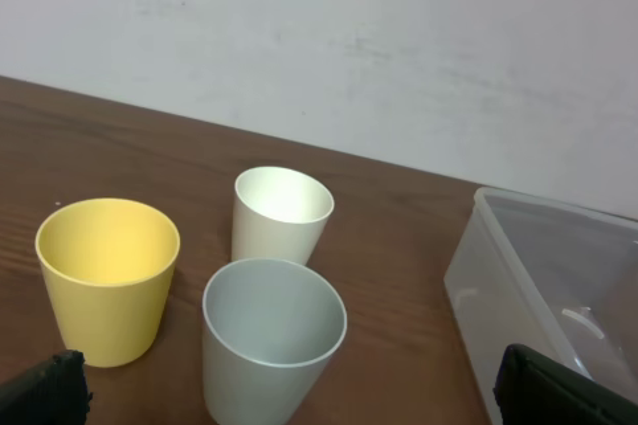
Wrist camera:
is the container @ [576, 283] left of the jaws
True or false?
False.
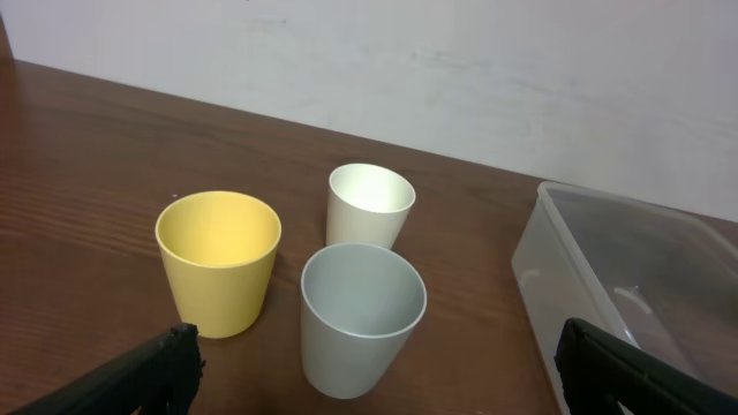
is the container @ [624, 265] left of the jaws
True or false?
False.
